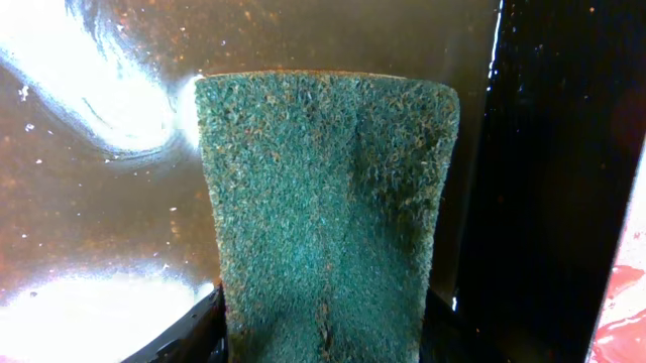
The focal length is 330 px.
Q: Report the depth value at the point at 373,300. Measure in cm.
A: 7.1 centimeters
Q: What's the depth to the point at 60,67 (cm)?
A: 7.9 centimeters
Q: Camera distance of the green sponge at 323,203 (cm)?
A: 6.6 centimeters
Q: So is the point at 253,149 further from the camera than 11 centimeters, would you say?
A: no
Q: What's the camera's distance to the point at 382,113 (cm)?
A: 6.3 centimeters
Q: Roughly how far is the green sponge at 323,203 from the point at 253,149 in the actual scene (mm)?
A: 17 millimeters
